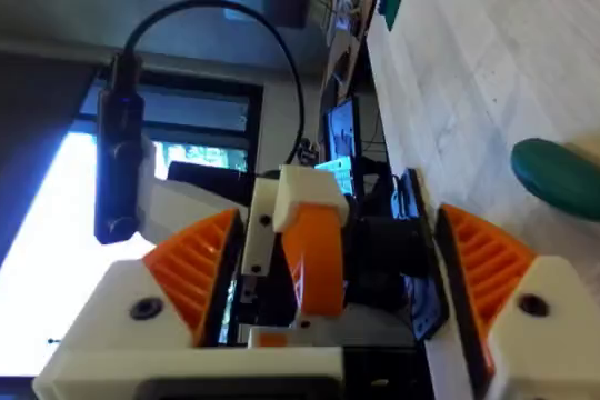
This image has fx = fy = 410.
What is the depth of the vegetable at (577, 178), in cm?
21.6
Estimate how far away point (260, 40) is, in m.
3.092
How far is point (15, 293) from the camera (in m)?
2.326
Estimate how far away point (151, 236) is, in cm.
32.1
